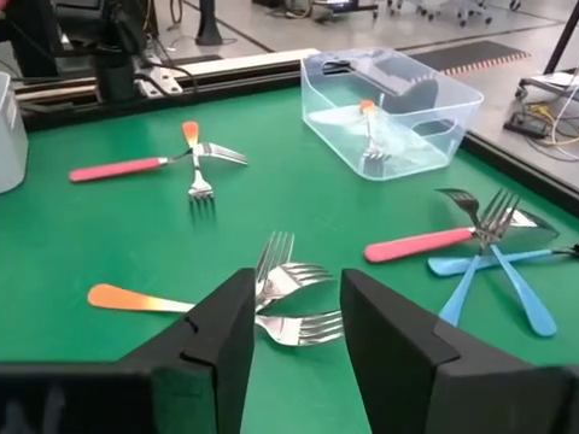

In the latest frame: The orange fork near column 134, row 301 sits 29 cm from the camera.
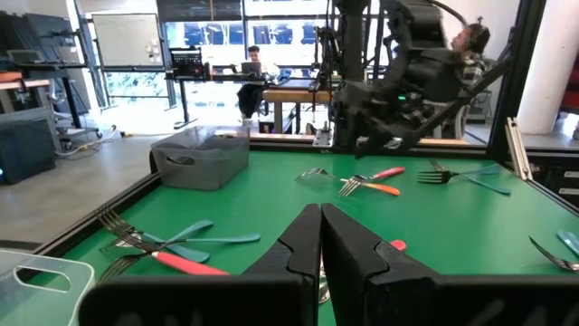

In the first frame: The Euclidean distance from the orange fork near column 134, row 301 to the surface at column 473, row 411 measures 28 cm.
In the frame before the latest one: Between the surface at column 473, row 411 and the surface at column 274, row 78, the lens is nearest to the surface at column 473, row 411.
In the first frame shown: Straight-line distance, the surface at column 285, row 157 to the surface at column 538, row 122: 280 cm.
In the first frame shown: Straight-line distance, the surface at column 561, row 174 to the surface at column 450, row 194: 226 cm.
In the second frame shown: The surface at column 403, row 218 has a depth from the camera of 45 cm.
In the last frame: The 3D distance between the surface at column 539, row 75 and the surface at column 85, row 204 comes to 496 cm.
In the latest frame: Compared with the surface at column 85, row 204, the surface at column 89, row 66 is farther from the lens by 162 cm.
